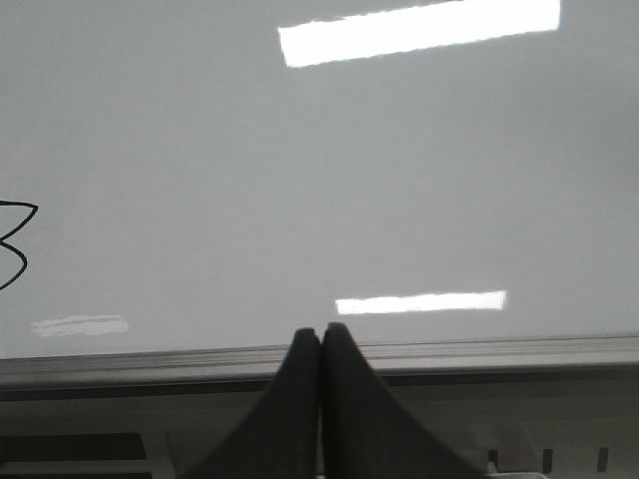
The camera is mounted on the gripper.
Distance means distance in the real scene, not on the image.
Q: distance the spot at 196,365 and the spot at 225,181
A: 12.7 cm
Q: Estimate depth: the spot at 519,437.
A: 36.4 cm
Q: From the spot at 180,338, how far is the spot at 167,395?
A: 4.1 cm
